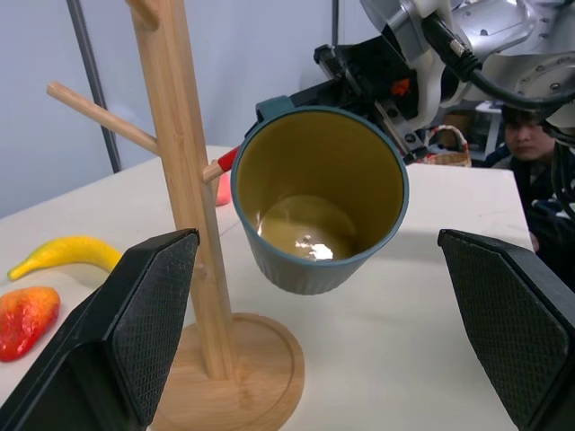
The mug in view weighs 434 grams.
Operator: Which is nearer in depth, the person at (529, 144) or the yellow toy banana at (63, 253)? Use a full sentence.
Robot: Of the person at (529, 144) and the yellow toy banana at (63, 253), the lower depth value goes to the yellow toy banana.
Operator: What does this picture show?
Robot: A robot arm holds a mug beside a wooden peg stand on a white table, with a toy banana and a red fruit nearby and a person in the background.
Operator: If I drew a straight line from the yellow toy banana at (63, 253) to the person at (529, 144), how long would it be (centimetres)? No need to be exact. Use a full sentence.
Robot: The distance of the yellow toy banana at (63, 253) from the person at (529, 144) is about 120 centimetres.
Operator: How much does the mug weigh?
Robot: The mug weighs 434 grams.
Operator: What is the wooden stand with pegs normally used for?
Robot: Hanging mugs
Operator: please estimate depth for the spot at pixel (184, 367)
Measure in centimetres. No need to be exact. Use a full sentence.
Robot: The estimated depth of the spot at pixel (184, 367) from the camera is 28 centimetres.
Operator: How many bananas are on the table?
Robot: There is one banana on the table.
Operator: How far does the spot at pixel (182, 395) lie from the point of view of this shot (centimetres)? No need to be exact. Use a full sentence.
Robot: The z-distance from the camera to the spot at pixel (182, 395) is 26 centimetres.
